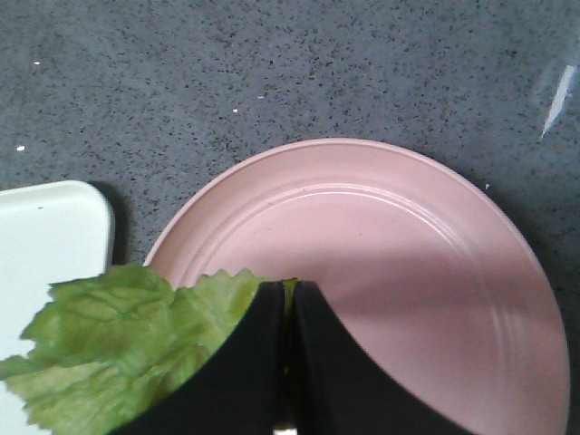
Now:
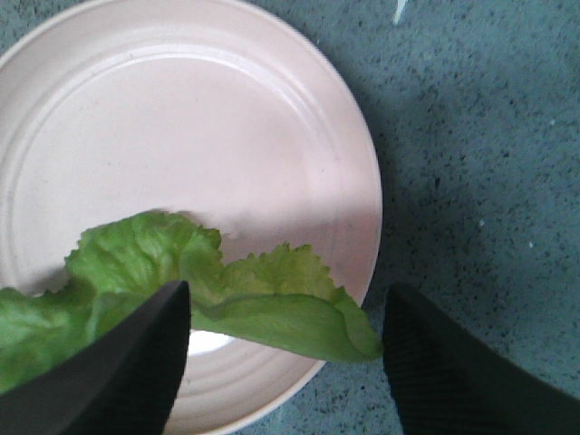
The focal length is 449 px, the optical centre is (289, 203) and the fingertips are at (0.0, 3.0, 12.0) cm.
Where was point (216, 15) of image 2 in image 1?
[386, 161]
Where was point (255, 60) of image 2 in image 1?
[421, 202]
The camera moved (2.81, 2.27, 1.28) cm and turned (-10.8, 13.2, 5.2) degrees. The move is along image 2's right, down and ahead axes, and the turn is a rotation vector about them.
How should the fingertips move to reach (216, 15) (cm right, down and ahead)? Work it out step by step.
In image 1: (386, 161)
Lens distortion: small
With the camera's turn undone = (386, 161) rotated by (10.8, -13.2, -5.2) degrees = (274, 71)
Disparity in x = 274 - 216 = 58 px
Pixels from centre = 274 - 289 = -15 px
Depth = (focal length * move right - pixels from centre * move ahead) / disparity = (449 * 2.81 - (-15) * 1.28) / 58 = (1261.69 - (-19.2)) / 58 = 1280.89 / 58 = 22.1 cm
Right of the camera = (x - centre x) * depth / focal length = (216 - 289) * 22.1 / 449 = -3.6 cm
Down from the camera = (y - centre y) * depth / focal length = (15 - 203) * 22.1 / 449 = -9.3 cm
From the fingertips = (right, down, depth) - fingertips = (-3.6, -9.3, 22.1) - (0.0, 3.0, 12.0) = (-3.6, -12.3, 10.1) cm
Is that point where the fingertips would close? no
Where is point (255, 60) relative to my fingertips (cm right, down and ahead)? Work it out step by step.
In image 1: (421, 202)
Lens distortion: small
With the camera's turn undone = (421, 202) rotated by (10.8, -13.2, -5.2) degrees = (311, 111)
Disparity in x = 311 - 255 = 56 px
Pixels from centre = 311 - 289 = 22 px
Depth = (focal length * move right - pixels from centre * move ahead) / disparity = (449 * 2.81 - 22 * 1.28) / 56 = (1261.69 - 28.16) / 56 = 1233.53 / 56 = 22.0 cm
Right of the camera = (x - centre x) * depth / focal length = (255 - 289) * 22.0 / 449 = -1.7 cm
Down from the camera = (y - centre y) * depth / focal length = (60 - 203) * 22.0 / 449 = -7.0 cm
From the fingertips = (right, down, depth) - fingertips = (-1.7, -7.0, 22.0) - (0.0, 3.0, 12.0) = (-1.7, -10.0, 10.0) cm
Is that point where the fingertips would close? no
